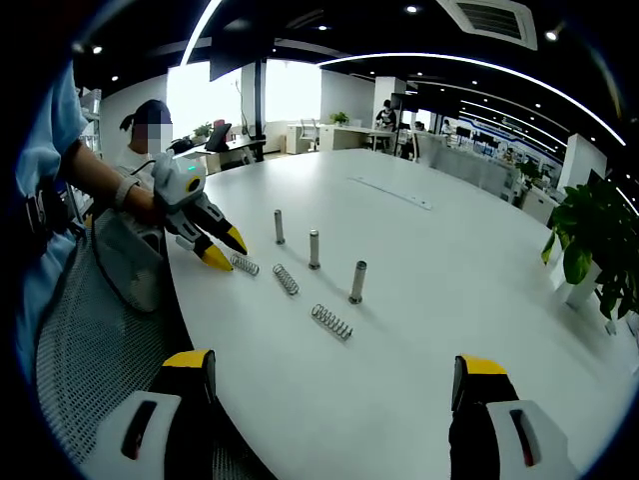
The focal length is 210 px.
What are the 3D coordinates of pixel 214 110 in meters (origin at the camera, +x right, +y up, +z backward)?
(-2.239, 2.830, -2.928)

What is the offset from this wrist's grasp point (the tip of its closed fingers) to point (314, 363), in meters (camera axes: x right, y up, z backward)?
(-0.020, -0.046, -0.069)

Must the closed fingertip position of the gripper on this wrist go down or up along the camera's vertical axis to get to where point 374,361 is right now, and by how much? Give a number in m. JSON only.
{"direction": "down", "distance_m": 0.047}

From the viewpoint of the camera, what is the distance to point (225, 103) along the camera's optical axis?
297.8 cm

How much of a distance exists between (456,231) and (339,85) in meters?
5.780

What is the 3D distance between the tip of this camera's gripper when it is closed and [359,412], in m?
0.087

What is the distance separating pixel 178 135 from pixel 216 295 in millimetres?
4387

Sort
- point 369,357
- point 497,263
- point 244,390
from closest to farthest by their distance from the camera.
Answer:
point 244,390, point 369,357, point 497,263

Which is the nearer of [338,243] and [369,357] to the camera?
[369,357]

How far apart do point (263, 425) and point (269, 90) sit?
515.6 cm

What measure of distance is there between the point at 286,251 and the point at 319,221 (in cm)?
11.8

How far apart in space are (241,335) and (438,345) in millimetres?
228

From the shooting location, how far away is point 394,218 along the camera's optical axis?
0.456 m

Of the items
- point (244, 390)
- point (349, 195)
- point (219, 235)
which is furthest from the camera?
point (349, 195)

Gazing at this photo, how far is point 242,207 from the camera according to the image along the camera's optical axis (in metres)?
0.467

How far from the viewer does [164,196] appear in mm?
213

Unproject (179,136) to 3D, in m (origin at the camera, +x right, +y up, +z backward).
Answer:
(-2.861, 2.283, -2.786)

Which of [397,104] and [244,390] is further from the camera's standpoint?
[397,104]

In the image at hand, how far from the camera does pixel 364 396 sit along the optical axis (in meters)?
0.167

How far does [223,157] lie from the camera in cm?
262.7

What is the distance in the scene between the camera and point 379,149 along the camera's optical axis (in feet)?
12.683

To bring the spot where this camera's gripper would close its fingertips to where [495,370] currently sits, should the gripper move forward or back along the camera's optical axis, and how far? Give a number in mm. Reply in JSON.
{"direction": "back", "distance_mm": 60}

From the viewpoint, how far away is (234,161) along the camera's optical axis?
249.4cm

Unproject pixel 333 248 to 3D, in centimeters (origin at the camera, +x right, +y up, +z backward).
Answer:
(0.7, 1.3, -35.1)

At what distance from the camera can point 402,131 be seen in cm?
352.4

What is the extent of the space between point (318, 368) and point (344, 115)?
489.5 centimetres

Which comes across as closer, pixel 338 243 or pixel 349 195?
pixel 338 243
